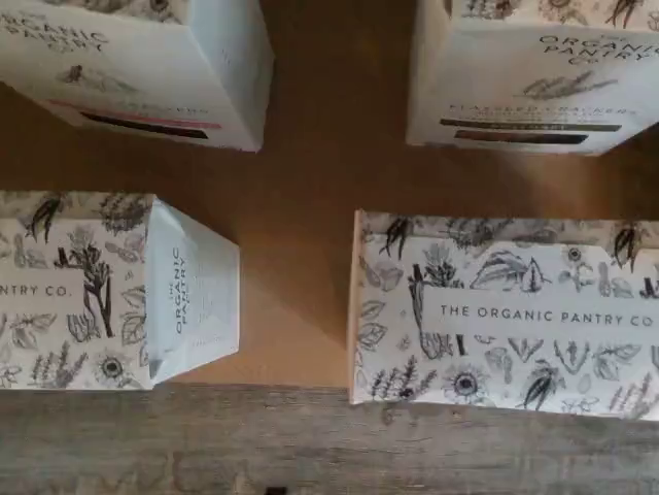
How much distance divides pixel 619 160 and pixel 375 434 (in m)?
0.247

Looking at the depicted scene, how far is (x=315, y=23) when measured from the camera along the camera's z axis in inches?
15.67

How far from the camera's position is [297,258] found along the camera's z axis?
15.27 inches

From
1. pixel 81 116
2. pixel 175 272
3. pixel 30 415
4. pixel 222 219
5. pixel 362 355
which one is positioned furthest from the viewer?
pixel 30 415

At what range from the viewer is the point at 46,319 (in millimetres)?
199

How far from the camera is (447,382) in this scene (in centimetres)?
19.7

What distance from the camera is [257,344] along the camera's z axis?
384 mm

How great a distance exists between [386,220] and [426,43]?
122 mm

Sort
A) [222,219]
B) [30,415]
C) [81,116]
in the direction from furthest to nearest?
[30,415] > [222,219] > [81,116]

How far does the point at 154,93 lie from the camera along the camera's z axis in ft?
0.949

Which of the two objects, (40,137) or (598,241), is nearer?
(598,241)

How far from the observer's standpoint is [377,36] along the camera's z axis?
0.398m

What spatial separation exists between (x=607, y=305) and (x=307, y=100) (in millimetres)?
251

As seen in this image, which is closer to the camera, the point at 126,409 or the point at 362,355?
the point at 362,355

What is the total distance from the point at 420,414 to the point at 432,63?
270 mm

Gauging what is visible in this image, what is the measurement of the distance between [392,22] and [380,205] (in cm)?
11.8

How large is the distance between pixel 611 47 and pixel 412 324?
0.437 ft

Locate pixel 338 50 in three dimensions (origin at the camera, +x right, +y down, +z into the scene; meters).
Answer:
(0.000, -0.133, 0.397)

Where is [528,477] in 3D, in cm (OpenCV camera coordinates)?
(13.6, 15.6, 44.7)

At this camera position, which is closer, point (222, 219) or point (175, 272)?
point (175, 272)

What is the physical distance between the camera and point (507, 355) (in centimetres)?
19.7

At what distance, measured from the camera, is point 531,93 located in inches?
11.21

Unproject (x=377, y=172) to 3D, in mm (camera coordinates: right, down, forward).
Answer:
(25, -54, 392)
